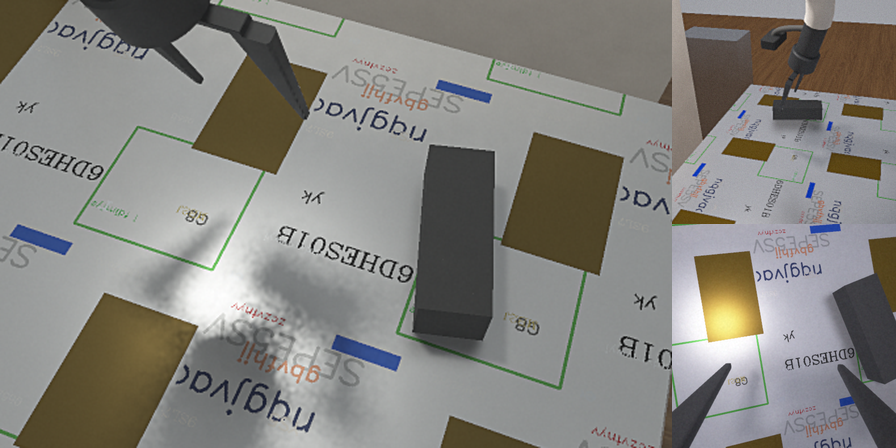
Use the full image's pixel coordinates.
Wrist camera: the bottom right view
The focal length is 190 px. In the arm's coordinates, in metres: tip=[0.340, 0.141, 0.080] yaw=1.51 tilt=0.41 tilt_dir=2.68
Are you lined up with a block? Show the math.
Block: pixel (873, 329)
Going straight down, the gripper lands at: (769, 355)
Gap right in the image ≈ 0.154 m
Gap up in the image ≈ 0.040 m
Image right, in the arm's axes = (cos(yaw), sin(yaw)) = (cos(1.51), sin(1.51)) = (0.061, 0.998)
Image up, in the arm's axes = (-sin(yaw), cos(yaw)) = (-0.998, 0.061)
Move = gap right × image right + gap up × image up = 0.154 × (0.061, 0.998) + 0.040 × (-0.998, 0.061) = (-0.031, 0.156) m
New position = tip + move = (0.340, 0.141) + (-0.031, 0.156) = (0.309, 0.297) m
Distance to move = √((-0.031)² + 0.156²) = 0.159 m
Lined up (within 0.02 m)? 0.159 ≥ 0.02, so no
